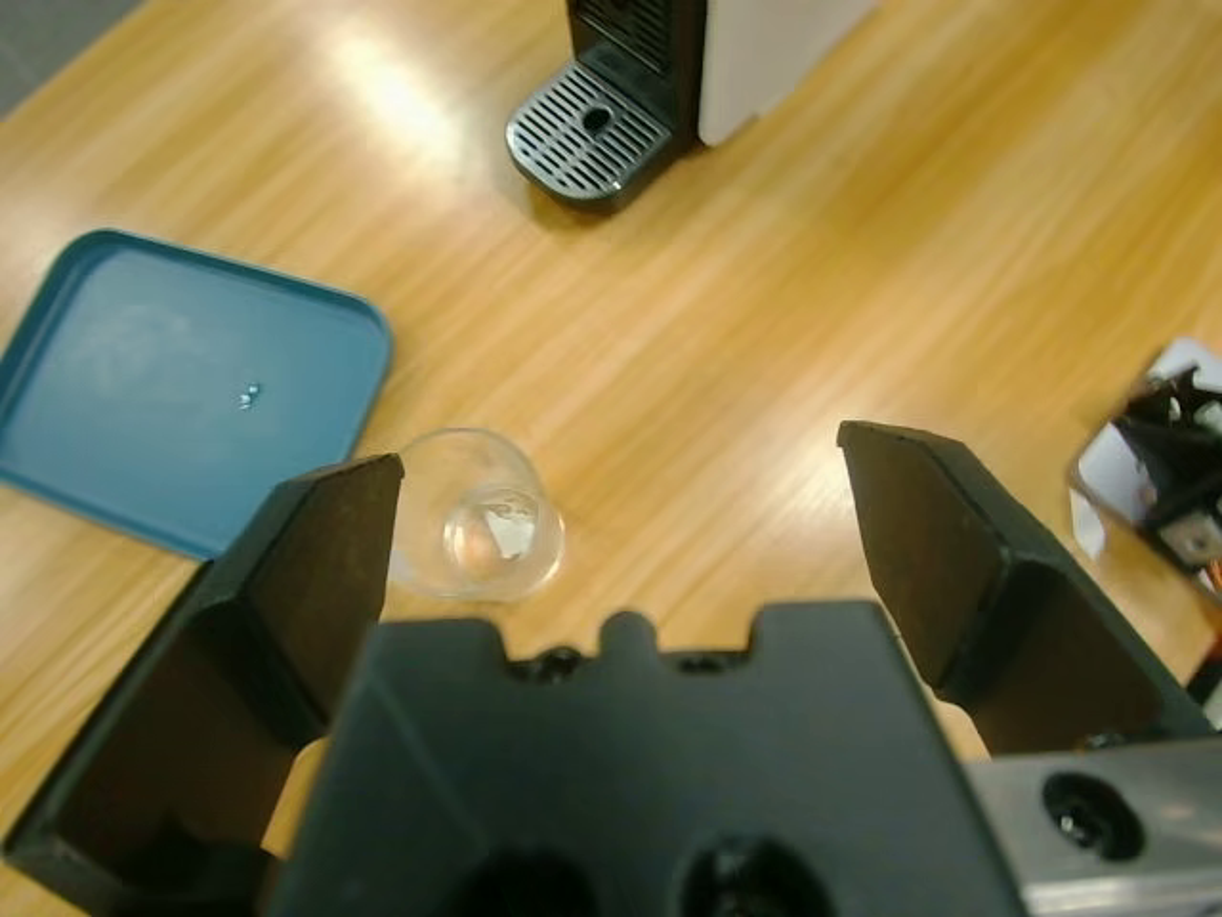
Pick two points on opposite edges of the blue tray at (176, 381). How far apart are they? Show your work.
Physical size ≈ 17.1 cm
Edge pixels: (131, 531), (232, 261)
Size in the image = √((232 − 131)² + (531 − 261)²) = 288 px
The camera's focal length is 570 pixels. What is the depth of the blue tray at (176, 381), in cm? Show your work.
Depth = focal length × physical size / size in the image = 570 × 17.1 / 288 = 33.8 cm
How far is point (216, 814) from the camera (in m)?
0.07
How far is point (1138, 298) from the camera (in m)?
0.32
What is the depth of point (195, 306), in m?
0.35
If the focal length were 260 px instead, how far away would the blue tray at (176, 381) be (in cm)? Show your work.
Depth = focal length × physical size / size in the image = 260 × 17.1 / 288 = 15.4 cm
